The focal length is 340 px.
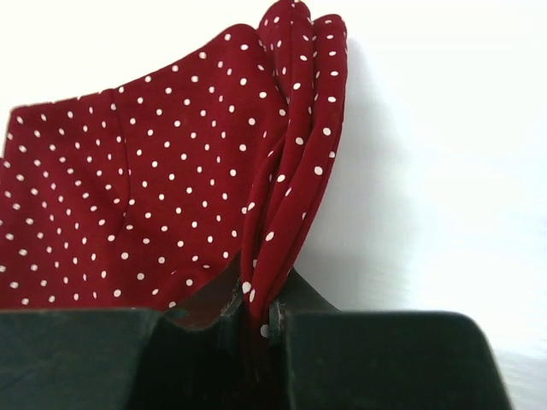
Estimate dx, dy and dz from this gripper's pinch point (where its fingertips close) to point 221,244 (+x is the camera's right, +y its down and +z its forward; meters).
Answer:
(-0.021, -0.001, 0.015)

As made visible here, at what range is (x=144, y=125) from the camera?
0.189m

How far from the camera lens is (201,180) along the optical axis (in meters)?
0.174

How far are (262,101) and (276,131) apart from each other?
0.060 ft

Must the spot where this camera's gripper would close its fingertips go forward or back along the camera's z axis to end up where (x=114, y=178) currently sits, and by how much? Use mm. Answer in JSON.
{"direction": "forward", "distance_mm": 40}

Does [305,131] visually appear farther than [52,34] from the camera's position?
No

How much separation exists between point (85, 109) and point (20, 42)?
0.178 m

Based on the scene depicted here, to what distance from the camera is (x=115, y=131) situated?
0.632 feet

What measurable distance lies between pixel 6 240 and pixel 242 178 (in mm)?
145

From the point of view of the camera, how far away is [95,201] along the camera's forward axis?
18.7 cm

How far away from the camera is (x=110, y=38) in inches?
10.22

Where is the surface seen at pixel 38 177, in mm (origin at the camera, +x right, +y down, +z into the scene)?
(-141, -18, 199)

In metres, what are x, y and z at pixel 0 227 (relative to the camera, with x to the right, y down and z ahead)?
(-0.159, 0.012, 0.193)

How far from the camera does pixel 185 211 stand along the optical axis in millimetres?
174

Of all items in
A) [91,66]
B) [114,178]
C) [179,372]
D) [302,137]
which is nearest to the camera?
[179,372]

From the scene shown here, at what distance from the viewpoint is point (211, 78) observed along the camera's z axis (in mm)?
178

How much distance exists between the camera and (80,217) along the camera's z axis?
186mm

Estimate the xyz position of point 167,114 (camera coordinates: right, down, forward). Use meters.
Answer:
(-0.060, -0.051, 0.186)

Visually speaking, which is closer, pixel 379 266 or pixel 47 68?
pixel 379 266

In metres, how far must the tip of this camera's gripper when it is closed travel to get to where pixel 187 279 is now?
0.042

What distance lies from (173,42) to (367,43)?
135 millimetres

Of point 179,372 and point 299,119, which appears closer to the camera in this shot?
point 179,372

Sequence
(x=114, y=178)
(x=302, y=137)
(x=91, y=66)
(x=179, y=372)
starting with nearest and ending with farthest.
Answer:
(x=179, y=372)
(x=302, y=137)
(x=114, y=178)
(x=91, y=66)

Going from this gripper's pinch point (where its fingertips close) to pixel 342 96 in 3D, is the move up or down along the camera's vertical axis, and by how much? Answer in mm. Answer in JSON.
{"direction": "up", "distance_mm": 61}

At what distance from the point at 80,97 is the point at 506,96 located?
0.753 feet

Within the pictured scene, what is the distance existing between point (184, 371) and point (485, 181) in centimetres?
15.5

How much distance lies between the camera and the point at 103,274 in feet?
0.564
